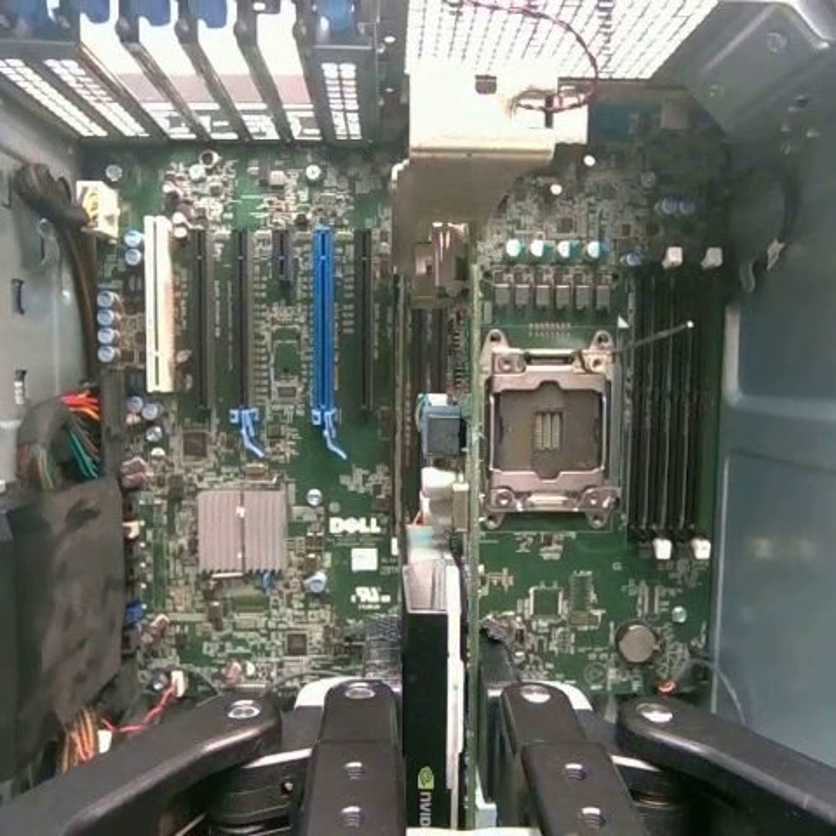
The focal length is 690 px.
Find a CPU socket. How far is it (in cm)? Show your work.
Location: (549, 396)
Edge pixels: (547, 349), (551, 511)
Apparent size = sqrt((551 - 547)^2 + (511 - 349)^2) = 162 px
Actual size: about 8.4 cm
Distance = focal length * actual size / apparent size = 690 * 8.4 / 162 = 35.8 cm
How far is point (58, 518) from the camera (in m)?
0.271
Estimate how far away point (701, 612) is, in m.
0.367
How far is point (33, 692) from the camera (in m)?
0.256
